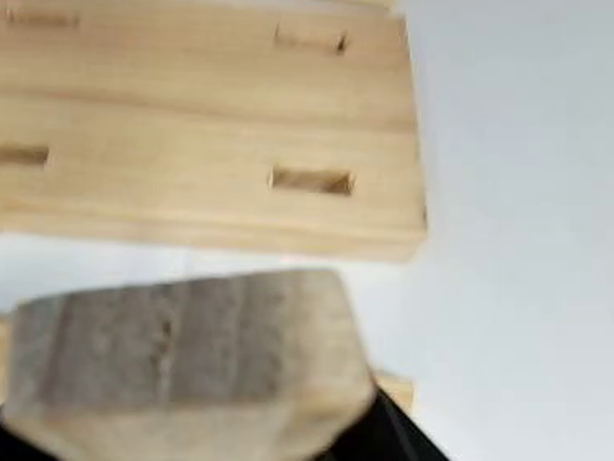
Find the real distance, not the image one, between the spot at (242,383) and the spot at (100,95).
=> ~21.6 cm
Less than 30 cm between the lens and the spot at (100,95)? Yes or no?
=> yes
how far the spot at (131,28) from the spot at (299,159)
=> ~11.2 cm
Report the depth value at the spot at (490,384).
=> ~22.3 cm
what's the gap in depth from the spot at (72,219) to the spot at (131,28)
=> ~5.2 cm
